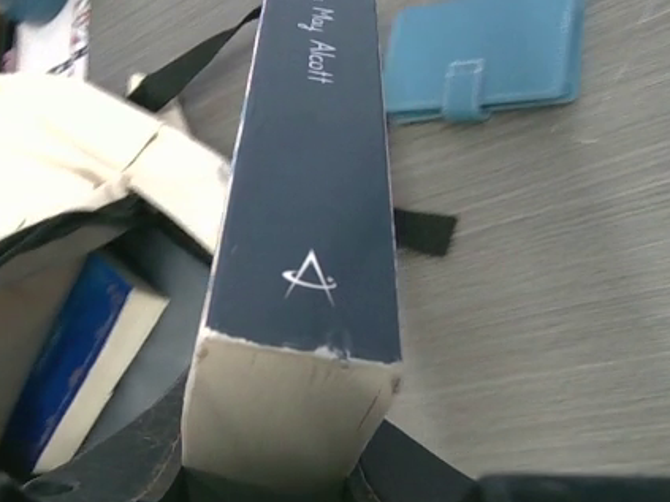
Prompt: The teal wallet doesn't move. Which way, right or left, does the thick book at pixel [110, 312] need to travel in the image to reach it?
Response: right

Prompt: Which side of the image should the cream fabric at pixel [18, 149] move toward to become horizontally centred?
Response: right

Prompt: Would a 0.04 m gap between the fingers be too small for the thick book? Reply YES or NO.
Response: YES

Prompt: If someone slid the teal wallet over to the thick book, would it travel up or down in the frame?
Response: down

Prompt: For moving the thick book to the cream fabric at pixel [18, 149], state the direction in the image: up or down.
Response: up

